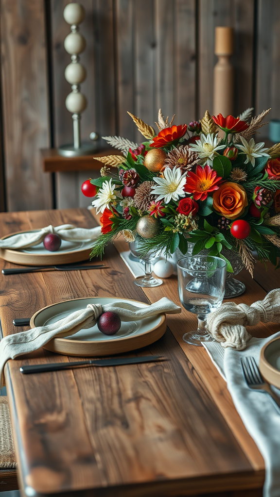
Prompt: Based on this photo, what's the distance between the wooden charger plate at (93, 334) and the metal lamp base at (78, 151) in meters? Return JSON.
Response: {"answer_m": 1.52}

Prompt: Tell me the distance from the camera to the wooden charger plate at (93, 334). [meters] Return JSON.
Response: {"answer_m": 1.41}

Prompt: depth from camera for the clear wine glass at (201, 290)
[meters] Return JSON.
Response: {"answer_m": 1.41}

